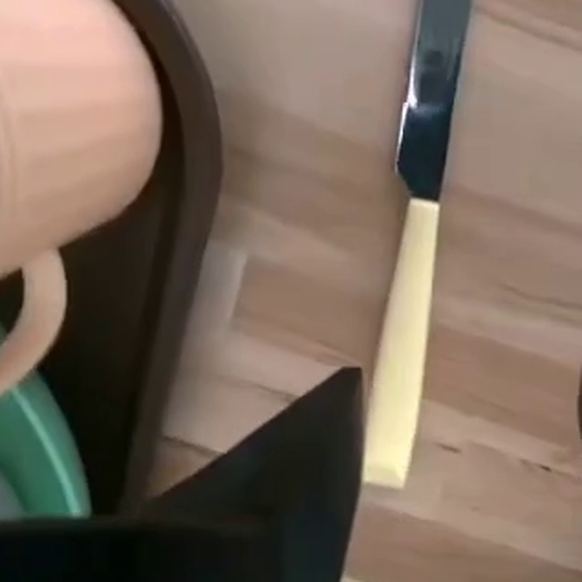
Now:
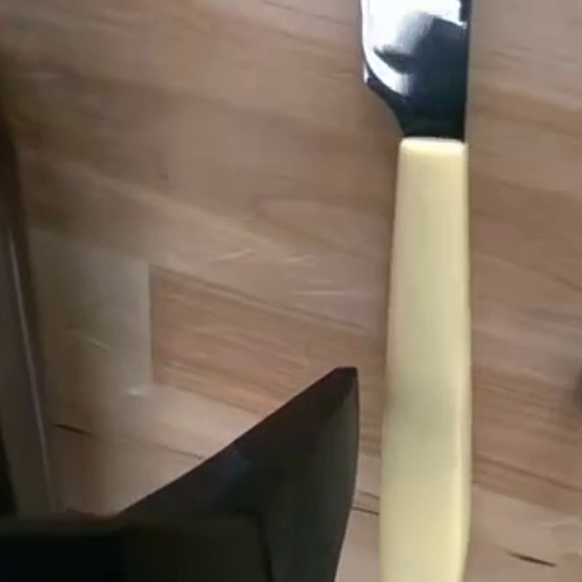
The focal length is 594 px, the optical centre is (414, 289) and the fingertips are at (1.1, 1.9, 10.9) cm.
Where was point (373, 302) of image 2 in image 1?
[376, 283]
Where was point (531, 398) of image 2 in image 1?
[458, 341]
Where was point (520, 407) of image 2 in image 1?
[453, 346]
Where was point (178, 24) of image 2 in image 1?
[293, 129]
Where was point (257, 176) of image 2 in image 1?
[324, 210]
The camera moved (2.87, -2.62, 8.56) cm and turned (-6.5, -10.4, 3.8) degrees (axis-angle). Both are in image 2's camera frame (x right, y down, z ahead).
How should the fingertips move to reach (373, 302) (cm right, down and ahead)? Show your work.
Same point in image 1: (376, 283)
Lens distortion: small
With the camera's turn undone = (376, 283) rotated by (6.5, 10.4, -3.8) degrees = (482, 214)
Parallax in x = 482 − 373 = 109 px
Pixels from centre = 482 − 414 = 68 px
Depth = (focal length × move right − pixels from centre × move ahead) ÷ parallax = (594 × 2.87 − 68 × 8.56) ÷ 109 = (1704.78 − 582.08) ÷ 109 = 1122.7 ÷ 109 = 10.3 cm
Right of the camera = (x − centre x) × depth ÷ focal length = (373 − 414) × 10.3 ÷ 594 = -0.7 cm
Down from the camera = (y − centre y) × depth ÷ focal length = (302 − 289) × 10.3 ÷ 594 = 0.2 cm
From the fingertips = (right, down, depth) − fingertips = (-0.7, 0.2, 10.3) − (1.1, 1.9, 10.9) = (-1.8, -1.7, -0.6) cm
Between the fingers? maybe
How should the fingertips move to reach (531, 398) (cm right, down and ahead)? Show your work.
Same point in image 1: (458, 341)
Lens distortion: small
With the camera's turn undone = (458, 341) rotated by (6.5, 10.4, -3.8) degrees = (570, 267)
Parallax in y = 267 − 398 = -131 px
Pixels from centre = 267 − 289 = -22 px
Depth = (focal length × move down − pixels from centre × move ahead) ÷ parallax = (594 × (-2.62) − (-22) × 8.56) ÷ (-131) = (-1556.28 − (-188.32)) ÷ (-131) = -1367.96 ÷ (-131) = 10.4 cm
Right of the camera = (x − centre x) × depth ÷ focal length = (531 − 414) × 10.4 ÷ 594 = 2.0 cm
Down from the camera = (y − centre y) × depth ÷ focal length = (398 − 289) × 10.4 ÷ 594 = 1.9 cm
From the fingertips = (right, down, depth) − fingertips = (2.0, 1.9, 10.4) − (1.1, 1.9, 10.9) = (0.9, 0.0, -0.5) cm
Between the fingers? yes
